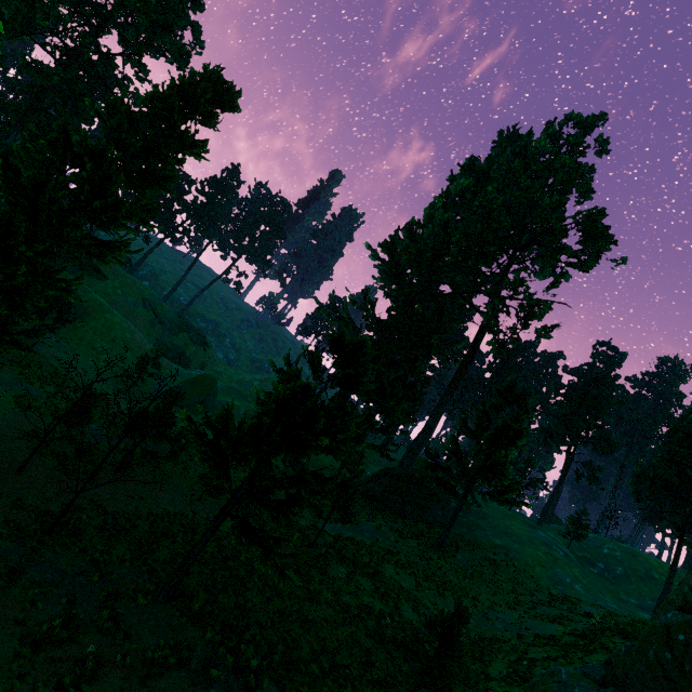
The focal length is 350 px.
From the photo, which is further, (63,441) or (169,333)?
(169,333)

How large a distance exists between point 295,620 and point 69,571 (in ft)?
26.3

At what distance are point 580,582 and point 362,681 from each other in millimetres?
32529

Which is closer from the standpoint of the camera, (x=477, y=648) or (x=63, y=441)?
(x=477, y=648)

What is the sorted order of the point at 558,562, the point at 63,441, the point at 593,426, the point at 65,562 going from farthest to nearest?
the point at 593,426 → the point at 558,562 → the point at 63,441 → the point at 65,562

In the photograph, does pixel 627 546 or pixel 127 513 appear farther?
pixel 627 546

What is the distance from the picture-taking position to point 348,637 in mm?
13125

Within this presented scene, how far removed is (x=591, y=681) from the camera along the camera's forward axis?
11.6m

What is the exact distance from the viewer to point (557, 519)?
208 feet

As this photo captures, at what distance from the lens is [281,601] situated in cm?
1371

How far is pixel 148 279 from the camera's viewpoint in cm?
7781

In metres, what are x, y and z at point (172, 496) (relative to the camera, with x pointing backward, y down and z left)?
(-23.08, 10.06, 11.58)

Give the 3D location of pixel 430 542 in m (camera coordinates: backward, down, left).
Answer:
(-29.59, 16.79, -7.26)

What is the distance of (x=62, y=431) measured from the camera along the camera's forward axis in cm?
2267

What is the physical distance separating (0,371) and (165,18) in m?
50.7

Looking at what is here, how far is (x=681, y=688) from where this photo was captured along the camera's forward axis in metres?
9.88

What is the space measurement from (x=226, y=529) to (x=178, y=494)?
17.8ft

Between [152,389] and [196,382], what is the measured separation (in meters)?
4.87

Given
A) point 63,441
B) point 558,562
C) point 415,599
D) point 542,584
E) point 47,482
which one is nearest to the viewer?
point 47,482

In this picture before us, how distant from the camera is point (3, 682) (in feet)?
25.9

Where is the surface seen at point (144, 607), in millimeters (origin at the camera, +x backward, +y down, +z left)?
(-10773, 8131, 6279)

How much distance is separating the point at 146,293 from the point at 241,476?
45.5 metres

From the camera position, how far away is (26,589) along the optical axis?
10383 millimetres
